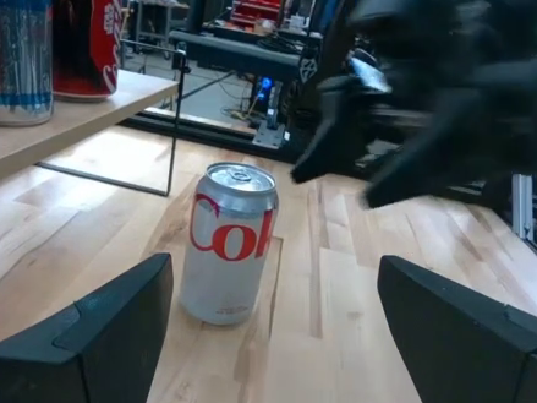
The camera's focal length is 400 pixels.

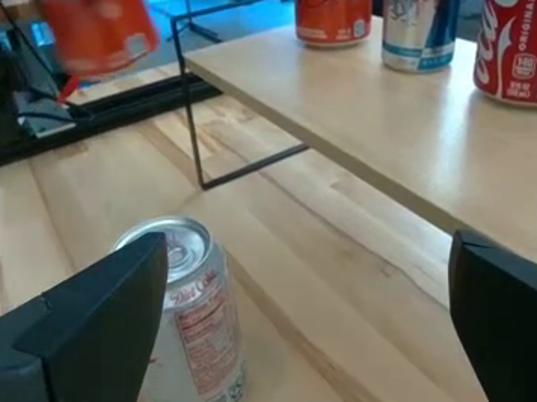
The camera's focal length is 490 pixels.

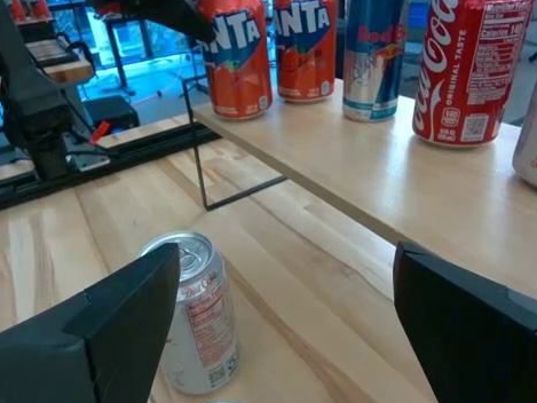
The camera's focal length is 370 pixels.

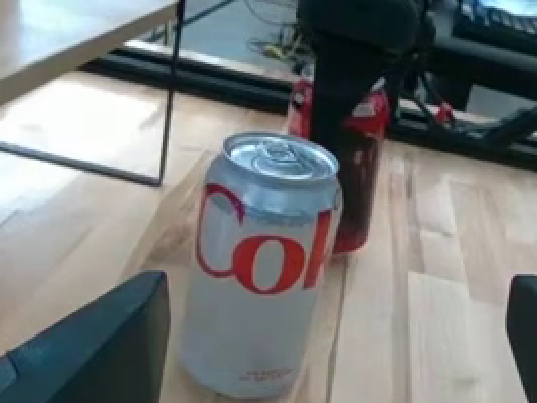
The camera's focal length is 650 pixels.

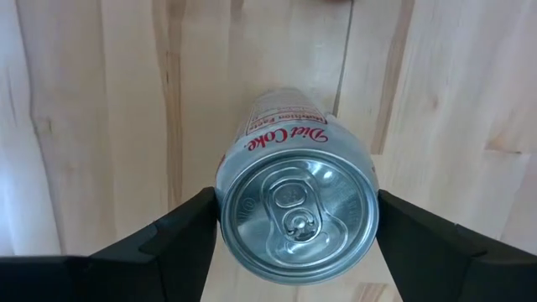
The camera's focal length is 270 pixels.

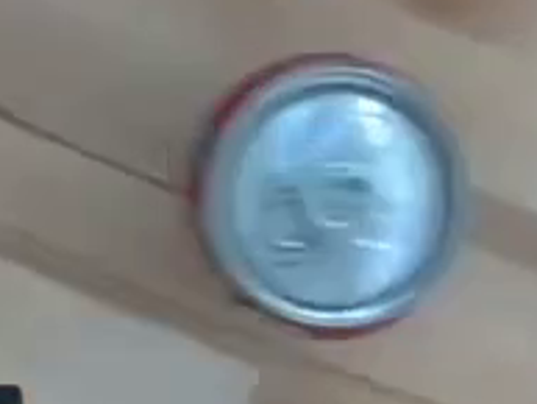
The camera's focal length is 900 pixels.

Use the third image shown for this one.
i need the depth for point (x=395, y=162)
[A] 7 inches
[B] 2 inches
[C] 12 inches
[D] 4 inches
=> C
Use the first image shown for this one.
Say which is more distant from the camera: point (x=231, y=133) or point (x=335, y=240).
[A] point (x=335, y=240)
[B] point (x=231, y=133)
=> B
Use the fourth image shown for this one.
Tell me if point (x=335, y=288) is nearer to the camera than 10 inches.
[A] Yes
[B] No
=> B
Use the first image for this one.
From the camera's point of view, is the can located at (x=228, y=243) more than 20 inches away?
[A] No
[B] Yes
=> A
